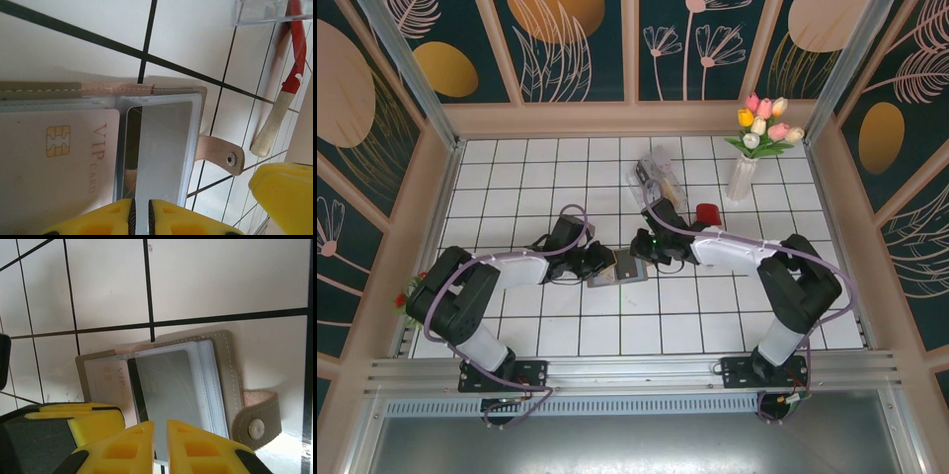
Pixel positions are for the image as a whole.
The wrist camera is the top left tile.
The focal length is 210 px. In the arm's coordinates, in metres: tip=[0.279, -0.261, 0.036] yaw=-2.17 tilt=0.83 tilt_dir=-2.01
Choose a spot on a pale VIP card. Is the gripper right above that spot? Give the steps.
Pale VIP card: at (32, 162)
Going straight down, the gripper lands at: (117, 193)
Offset right in the picture ≈ -0.036 m
Offset up in the picture ≈ 0.029 m
Picture right, in the arm's axes = (cos(yaw), sin(yaw)) = (cos(-2.17), sin(-2.17)) = (-0.564, -0.826)
Picture up, in the arm's axes = (-sin(yaw), cos(yaw)) = (0.826, -0.564)
Move = offset right × picture right + offset up × picture up = -0.036 × (-0.564, -0.826) + 0.029 × (0.826, -0.564) = (0.044, 0.013) m
Target = tip + move = (0.279, -0.261) + (0.044, 0.013) = (0.323, -0.248) m
Length of the move = √(0.044² + 0.013²) = 0.046 m
Lined up (within 0.02 m)? 0.046 ≥ 0.02, so no
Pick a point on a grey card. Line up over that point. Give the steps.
Grey card: at (159, 146)
Going straight down, the gripper lands at: (117, 193)
Offset right in the picture ≈ 0.031 m
Offset up in the picture ≈ 0.014 m
Picture right, in the arm's axes = (cos(yaw), sin(yaw)) = (cos(-2.17), sin(-2.17)) = (-0.564, -0.826)
Picture up, in the arm's axes = (-sin(yaw), cos(yaw)) = (0.826, -0.564)
Move = offset right × picture right + offset up × picture up = 0.031 × (-0.564, -0.826) + 0.014 × (0.826, -0.564) = (-0.006, -0.034) m
Target = tip + move = (0.279, -0.261) + (-0.006, -0.034) = (0.273, -0.295) m
Length of the move = √((-0.006)² + (-0.034)²) = 0.035 m
Lined up to begin with (within 0.02 m)? 0.035 ≥ 0.02, so no
